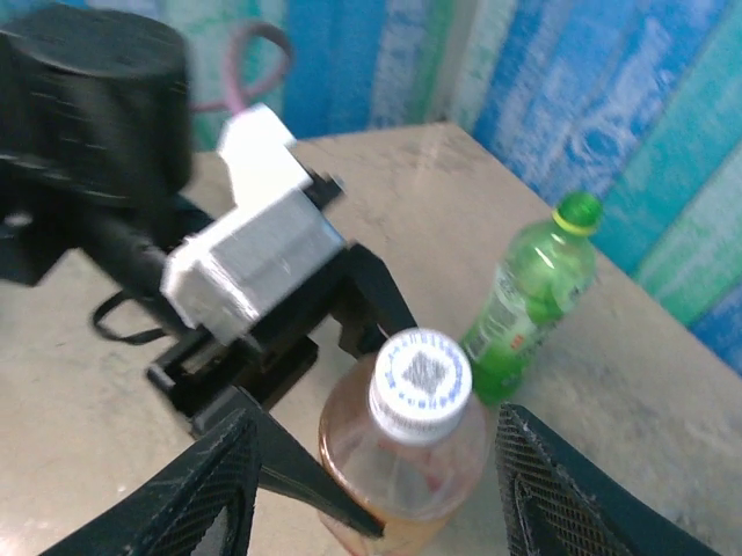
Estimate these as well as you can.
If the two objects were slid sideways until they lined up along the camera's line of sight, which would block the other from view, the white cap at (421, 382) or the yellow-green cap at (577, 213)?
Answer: the white cap
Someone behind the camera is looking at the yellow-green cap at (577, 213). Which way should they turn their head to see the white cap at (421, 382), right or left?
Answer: left
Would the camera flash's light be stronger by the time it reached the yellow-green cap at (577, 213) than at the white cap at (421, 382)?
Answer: no
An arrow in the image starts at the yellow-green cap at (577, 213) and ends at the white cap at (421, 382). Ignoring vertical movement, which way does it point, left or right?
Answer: left
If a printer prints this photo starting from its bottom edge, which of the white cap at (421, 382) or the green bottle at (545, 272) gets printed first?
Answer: the white cap
